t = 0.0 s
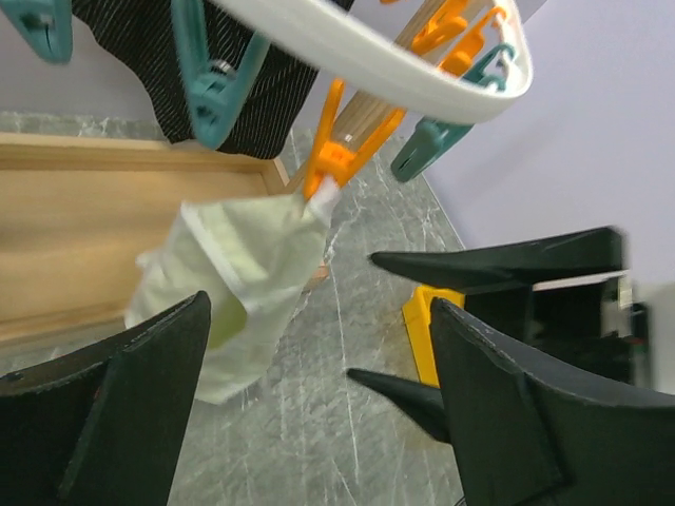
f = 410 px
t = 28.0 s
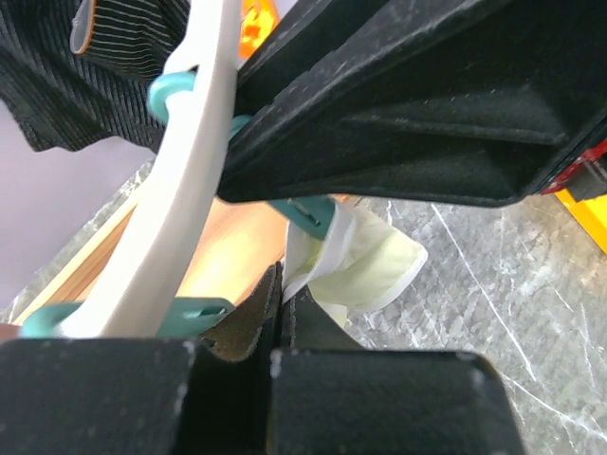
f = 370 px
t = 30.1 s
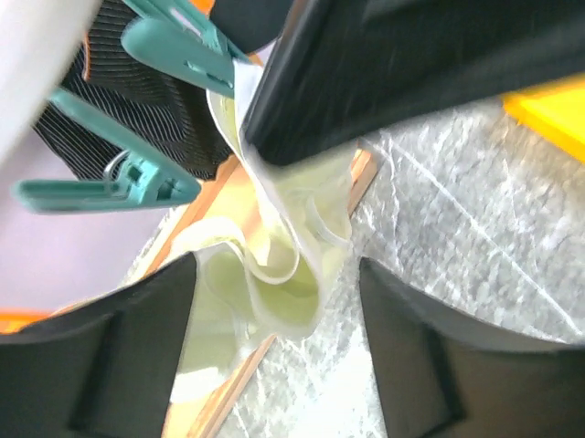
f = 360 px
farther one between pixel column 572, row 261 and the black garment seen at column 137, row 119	pixel column 572, row 261
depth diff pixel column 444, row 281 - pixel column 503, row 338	39 centimeters
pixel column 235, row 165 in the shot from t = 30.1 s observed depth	62 centimeters
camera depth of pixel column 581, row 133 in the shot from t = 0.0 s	78 centimeters
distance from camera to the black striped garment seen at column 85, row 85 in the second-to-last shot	31 centimeters
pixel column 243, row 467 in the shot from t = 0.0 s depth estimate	47 centimeters
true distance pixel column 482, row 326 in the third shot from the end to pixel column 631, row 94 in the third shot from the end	83 centimeters
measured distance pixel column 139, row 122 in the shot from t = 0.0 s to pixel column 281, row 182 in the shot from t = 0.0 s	23 centimeters
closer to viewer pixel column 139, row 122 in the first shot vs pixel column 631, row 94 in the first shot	pixel column 139, row 122 in the first shot
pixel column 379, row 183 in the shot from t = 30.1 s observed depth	52 centimeters
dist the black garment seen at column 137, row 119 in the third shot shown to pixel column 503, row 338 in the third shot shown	37 centimeters
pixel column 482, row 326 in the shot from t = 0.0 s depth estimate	11 centimeters
